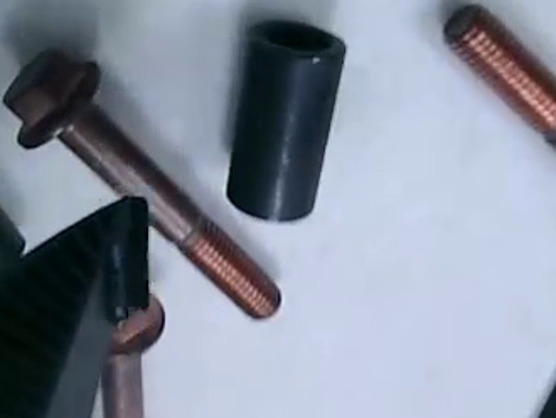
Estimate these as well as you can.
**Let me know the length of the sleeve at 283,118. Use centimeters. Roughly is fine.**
4

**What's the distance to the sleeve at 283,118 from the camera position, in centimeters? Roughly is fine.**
13

